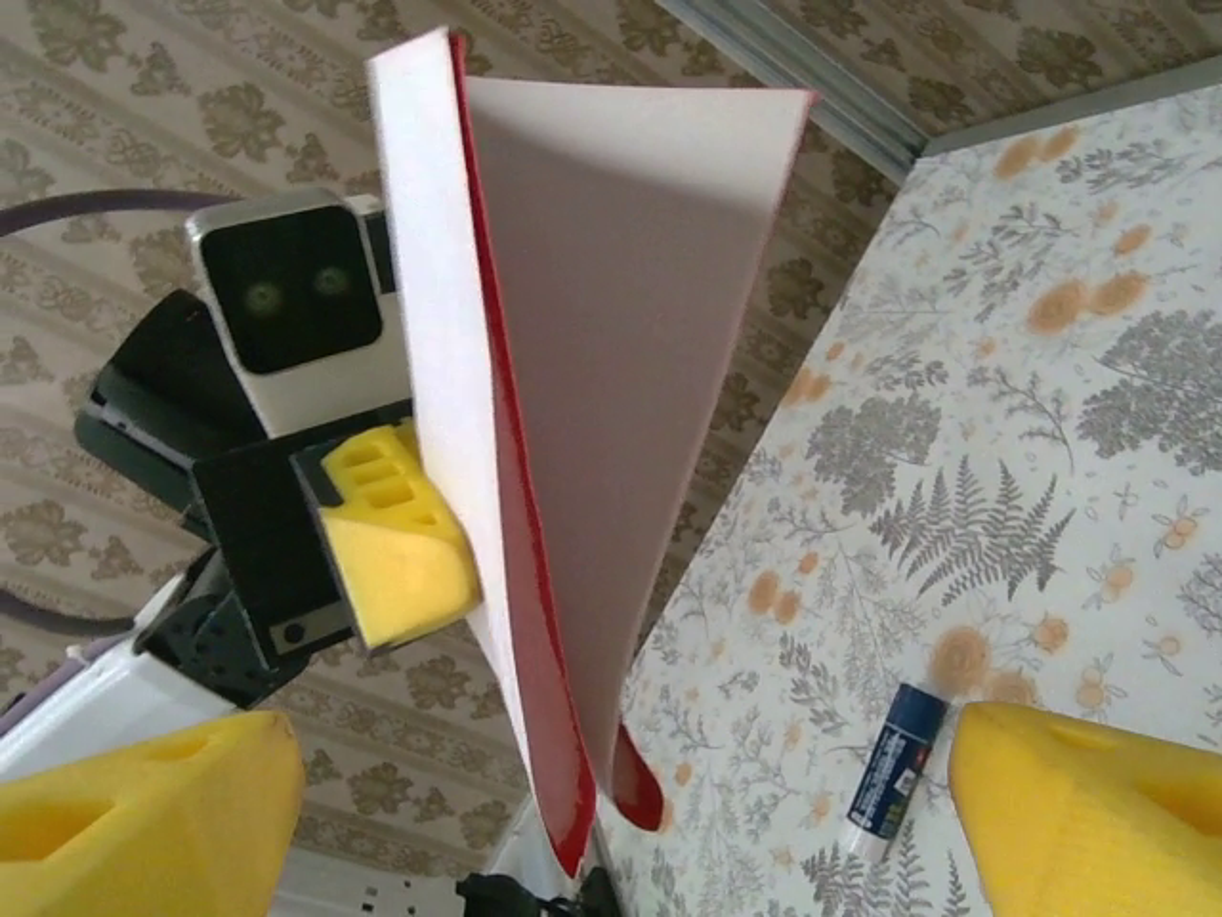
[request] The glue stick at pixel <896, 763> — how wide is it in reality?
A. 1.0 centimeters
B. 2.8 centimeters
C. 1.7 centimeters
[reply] B
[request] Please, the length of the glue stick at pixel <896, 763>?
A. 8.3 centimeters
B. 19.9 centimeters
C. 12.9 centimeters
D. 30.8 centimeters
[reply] A
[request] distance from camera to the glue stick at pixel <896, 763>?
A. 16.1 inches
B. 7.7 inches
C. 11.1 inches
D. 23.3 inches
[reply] A
